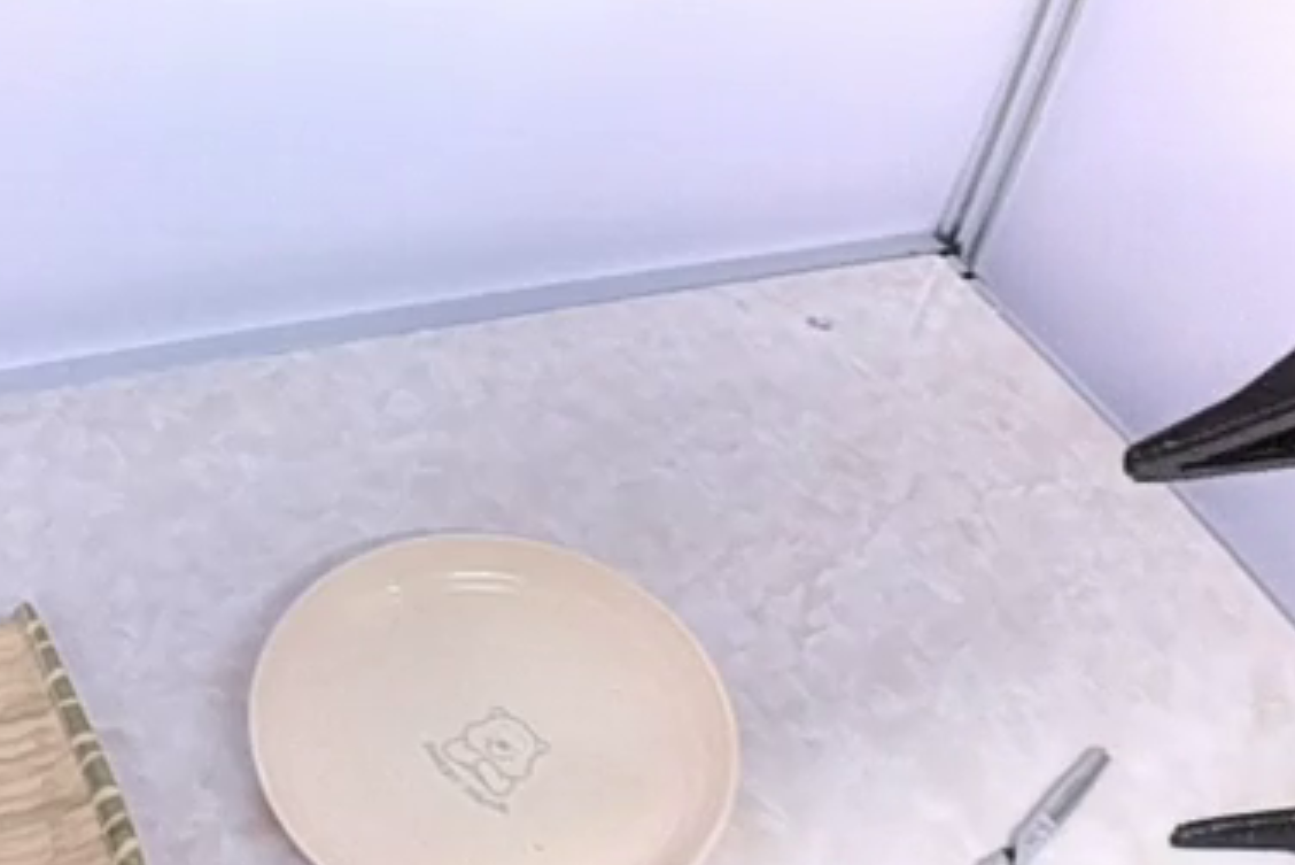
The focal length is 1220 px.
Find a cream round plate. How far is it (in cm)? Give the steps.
Pixel: (490, 735)
Opposite edges: (253, 739), (735, 739)
Apparent span = 735 - 253 = 482 px
Physical span ≈ 19.8 cm
Distance from the camera = focal length × physical span / apparent span = 1220 × 19.8 / 482 = 50.1 cm
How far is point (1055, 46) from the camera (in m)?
0.81
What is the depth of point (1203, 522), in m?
0.69
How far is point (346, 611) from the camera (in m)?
0.52
